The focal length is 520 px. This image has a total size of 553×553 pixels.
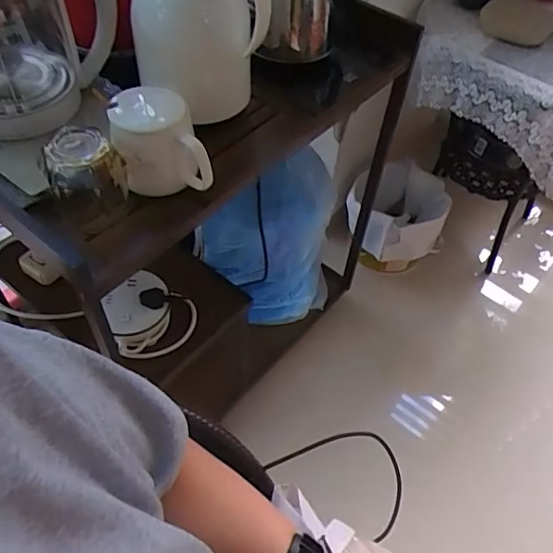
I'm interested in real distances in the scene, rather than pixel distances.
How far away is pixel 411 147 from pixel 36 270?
1202 millimetres

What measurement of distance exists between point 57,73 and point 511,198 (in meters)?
1.03

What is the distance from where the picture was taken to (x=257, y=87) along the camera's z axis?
722mm

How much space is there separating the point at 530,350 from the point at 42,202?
2.19 metres

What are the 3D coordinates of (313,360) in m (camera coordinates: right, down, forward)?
(0.116, 0.265, 1.647)

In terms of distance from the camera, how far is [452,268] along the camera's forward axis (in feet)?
4.96

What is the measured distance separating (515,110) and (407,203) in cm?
42.7

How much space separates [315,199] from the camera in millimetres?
1017

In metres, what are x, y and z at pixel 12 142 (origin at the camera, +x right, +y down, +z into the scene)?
(-0.303, -0.154, 0.600)

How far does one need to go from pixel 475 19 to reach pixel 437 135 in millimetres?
517

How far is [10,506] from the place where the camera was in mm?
250

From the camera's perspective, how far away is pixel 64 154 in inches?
19.86

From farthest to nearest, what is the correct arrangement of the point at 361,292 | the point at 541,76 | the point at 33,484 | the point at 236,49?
the point at 361,292, the point at 541,76, the point at 236,49, the point at 33,484

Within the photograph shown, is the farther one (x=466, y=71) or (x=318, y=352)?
(x=318, y=352)

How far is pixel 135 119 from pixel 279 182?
33.7 cm

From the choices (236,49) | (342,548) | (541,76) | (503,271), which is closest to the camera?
(342,548)

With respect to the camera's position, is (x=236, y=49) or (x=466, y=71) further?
(x=466, y=71)

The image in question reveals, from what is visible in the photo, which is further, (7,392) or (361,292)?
(361,292)

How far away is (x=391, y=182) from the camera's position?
52.31 inches

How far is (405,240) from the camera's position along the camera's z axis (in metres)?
1.20

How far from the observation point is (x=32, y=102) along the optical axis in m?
0.59

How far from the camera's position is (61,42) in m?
0.63

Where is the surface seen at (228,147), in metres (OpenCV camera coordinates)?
(-0.062, -0.167, 0.677)
